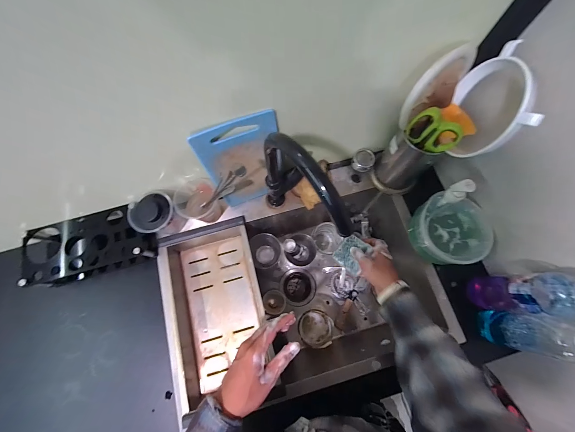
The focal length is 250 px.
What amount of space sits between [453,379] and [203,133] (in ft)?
1.658

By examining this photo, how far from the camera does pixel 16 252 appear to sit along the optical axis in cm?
56.8

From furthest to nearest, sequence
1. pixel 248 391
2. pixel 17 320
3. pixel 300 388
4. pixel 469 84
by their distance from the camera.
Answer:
1. pixel 17 320
2. pixel 300 388
3. pixel 469 84
4. pixel 248 391

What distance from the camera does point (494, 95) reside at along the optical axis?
0.416 meters

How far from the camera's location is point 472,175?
1.688 ft

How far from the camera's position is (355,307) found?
721 millimetres

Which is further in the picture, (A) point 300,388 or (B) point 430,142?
(A) point 300,388

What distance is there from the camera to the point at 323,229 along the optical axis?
760 mm

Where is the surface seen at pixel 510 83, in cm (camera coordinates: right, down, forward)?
(36.0, -21.4, 39.5)

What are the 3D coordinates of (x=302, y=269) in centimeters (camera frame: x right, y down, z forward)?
(4.8, 16.9, 77.8)

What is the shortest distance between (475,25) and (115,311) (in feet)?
2.930

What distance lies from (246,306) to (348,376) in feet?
0.866

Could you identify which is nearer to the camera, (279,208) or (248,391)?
(248,391)

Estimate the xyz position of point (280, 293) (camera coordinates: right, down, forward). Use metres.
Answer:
(-0.020, 0.222, 0.701)

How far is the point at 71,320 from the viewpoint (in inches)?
22.19

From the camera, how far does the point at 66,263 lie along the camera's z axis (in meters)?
0.521

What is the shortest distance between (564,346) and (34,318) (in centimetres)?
100.0

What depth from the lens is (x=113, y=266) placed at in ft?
1.939

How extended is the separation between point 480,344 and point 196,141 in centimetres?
71.8

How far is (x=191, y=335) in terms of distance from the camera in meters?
0.572

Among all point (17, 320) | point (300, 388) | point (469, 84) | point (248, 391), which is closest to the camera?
point (248, 391)

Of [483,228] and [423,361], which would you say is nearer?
[423,361]

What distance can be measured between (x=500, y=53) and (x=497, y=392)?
2.486ft
